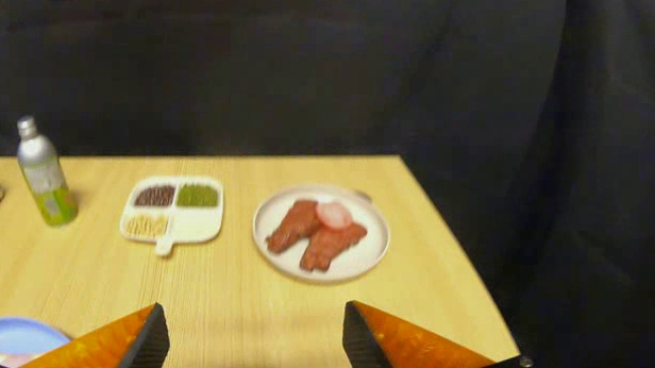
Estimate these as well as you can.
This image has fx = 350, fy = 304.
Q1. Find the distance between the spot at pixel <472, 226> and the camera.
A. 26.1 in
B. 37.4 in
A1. B. 37.4 in

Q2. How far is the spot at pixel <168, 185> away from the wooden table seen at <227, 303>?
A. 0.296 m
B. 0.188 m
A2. A. 0.296 m

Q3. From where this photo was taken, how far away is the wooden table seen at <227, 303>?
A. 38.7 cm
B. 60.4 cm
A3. A. 38.7 cm

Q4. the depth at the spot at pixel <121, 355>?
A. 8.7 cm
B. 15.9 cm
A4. A. 8.7 cm

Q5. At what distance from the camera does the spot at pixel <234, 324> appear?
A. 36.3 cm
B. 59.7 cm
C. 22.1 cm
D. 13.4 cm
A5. A. 36.3 cm

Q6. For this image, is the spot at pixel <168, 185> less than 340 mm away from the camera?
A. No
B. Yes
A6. A. No

